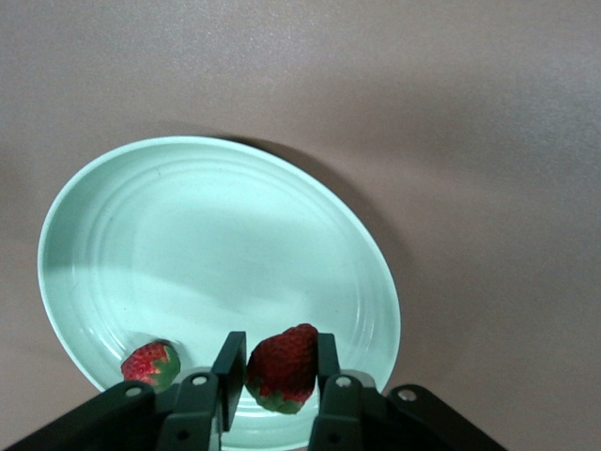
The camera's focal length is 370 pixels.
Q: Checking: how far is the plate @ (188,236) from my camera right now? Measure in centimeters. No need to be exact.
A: 20 cm
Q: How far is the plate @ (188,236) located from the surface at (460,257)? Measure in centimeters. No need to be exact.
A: 15 cm
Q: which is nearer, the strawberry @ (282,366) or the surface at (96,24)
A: the strawberry @ (282,366)
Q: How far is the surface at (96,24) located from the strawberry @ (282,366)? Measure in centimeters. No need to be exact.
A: 18 cm
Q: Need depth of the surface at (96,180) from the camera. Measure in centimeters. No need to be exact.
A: 18 cm
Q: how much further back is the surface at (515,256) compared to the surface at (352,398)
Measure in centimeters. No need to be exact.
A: 7 cm
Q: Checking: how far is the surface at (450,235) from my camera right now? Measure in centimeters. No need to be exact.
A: 18 cm
